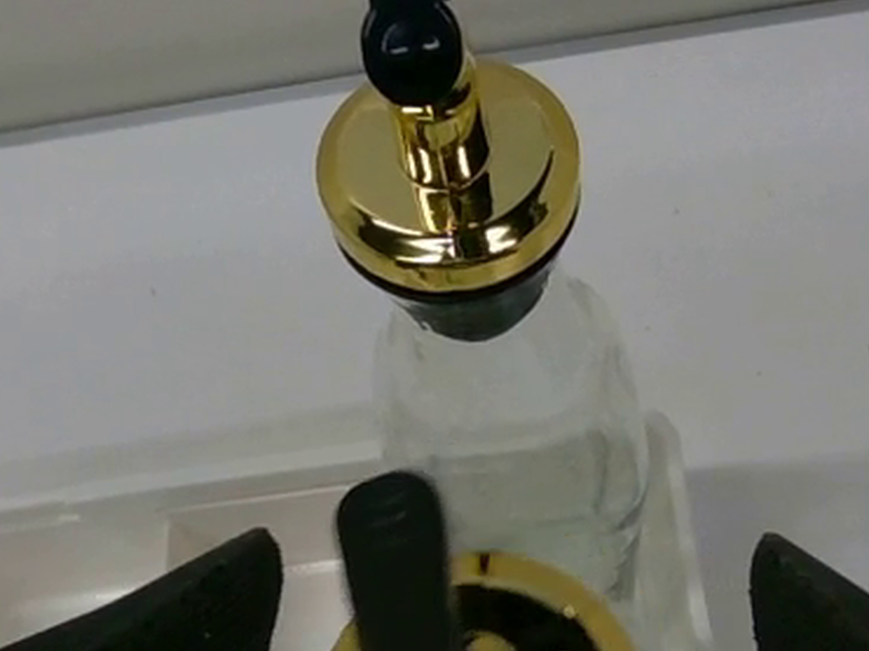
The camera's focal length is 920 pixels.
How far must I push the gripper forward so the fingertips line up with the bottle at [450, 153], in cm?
1.9

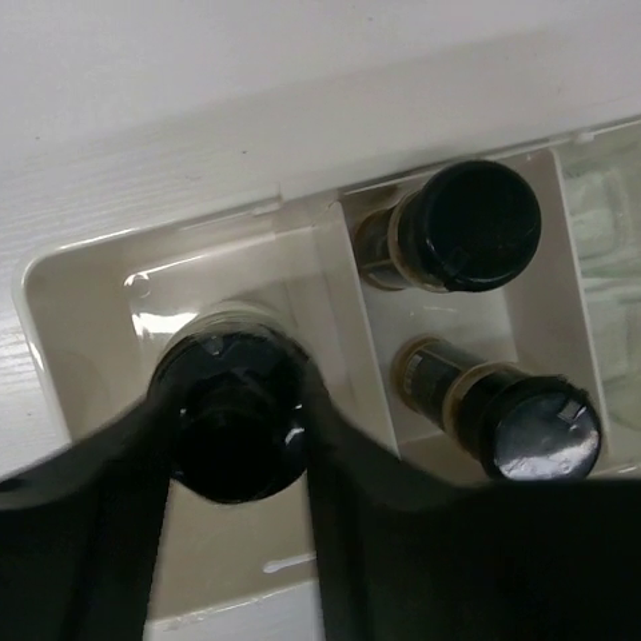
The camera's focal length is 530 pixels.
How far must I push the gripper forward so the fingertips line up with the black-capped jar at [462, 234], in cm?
4.1

